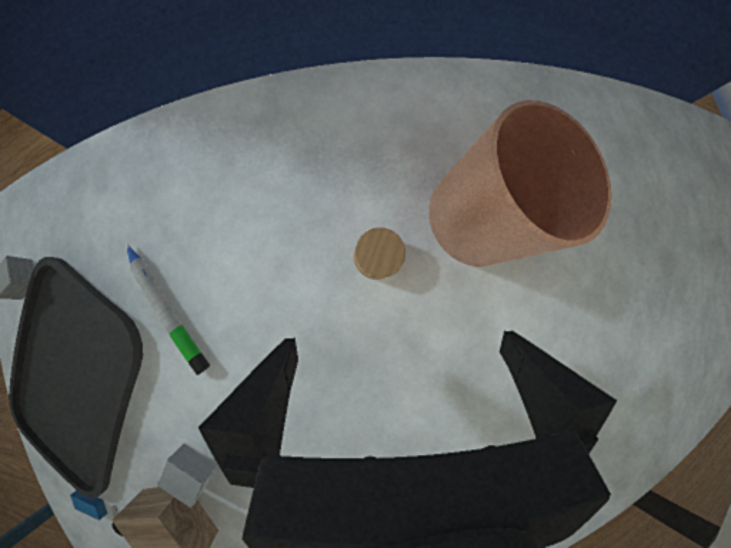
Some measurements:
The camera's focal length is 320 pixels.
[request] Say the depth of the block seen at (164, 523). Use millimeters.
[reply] 154mm.
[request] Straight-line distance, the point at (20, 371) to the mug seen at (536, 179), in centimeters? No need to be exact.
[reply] 53cm.
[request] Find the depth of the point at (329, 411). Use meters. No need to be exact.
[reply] 0.23m.
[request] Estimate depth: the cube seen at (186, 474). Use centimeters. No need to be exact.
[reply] 18cm.
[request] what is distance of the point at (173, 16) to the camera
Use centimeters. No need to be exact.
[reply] 23cm.
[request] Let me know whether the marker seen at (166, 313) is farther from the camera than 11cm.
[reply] Yes.
